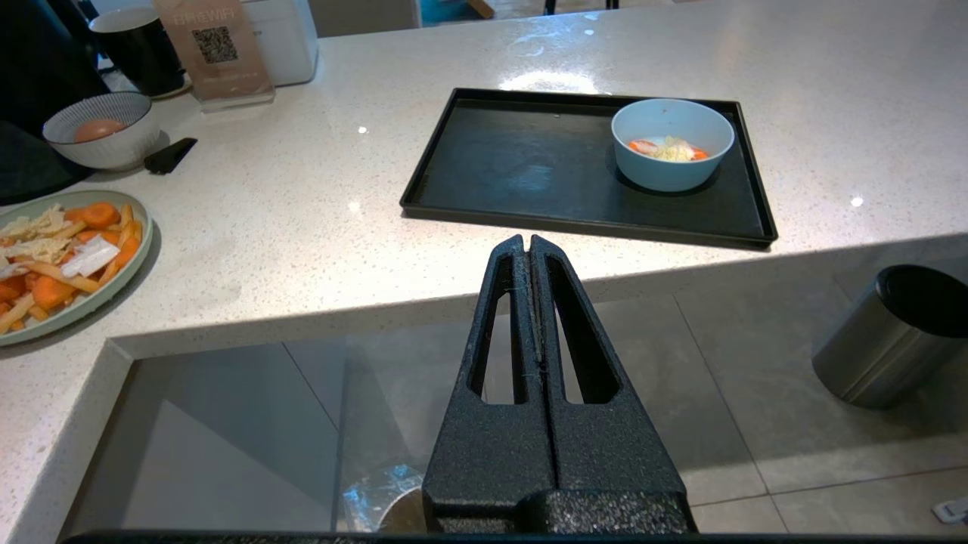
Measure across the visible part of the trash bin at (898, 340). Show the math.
Physical size ~ 35.0 cm
Endpoints: (850, 402), (949, 276)
Size in the image = sqrt((949 - 850)**2 + (402 - 276)**2) = 160 px
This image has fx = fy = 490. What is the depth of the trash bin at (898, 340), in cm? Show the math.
Depth = focal length * physical size / size in the image = 490 * 35.0 / 160 = 107.2 cm
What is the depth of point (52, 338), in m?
0.392
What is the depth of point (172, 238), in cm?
47.3
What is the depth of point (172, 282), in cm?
43.4
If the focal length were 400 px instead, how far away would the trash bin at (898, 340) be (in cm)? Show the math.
Depth = focal length * physical size / size in the image = 400 * 35.0 / 160 = 87.5 cm
